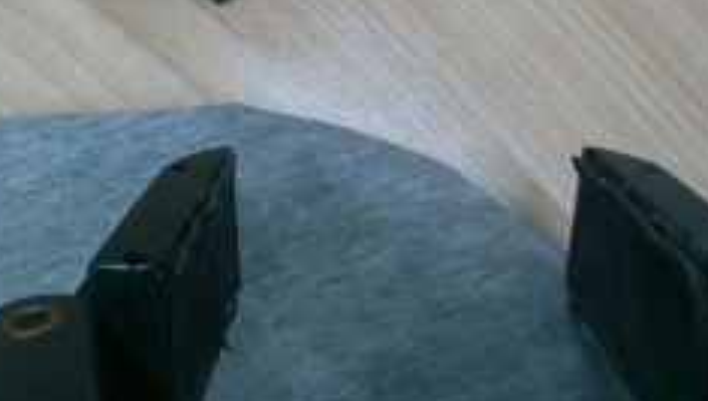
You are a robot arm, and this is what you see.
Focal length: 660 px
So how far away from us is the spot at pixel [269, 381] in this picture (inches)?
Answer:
4.4in, roughly.
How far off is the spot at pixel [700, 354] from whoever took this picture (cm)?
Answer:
Depth: 6.8cm.
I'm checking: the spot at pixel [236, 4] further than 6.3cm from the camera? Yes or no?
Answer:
yes
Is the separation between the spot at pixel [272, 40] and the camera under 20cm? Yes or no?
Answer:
yes
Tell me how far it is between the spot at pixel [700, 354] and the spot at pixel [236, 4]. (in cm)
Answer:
They're about 10.0cm apart.
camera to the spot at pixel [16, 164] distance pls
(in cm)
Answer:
11.6cm from the camera.
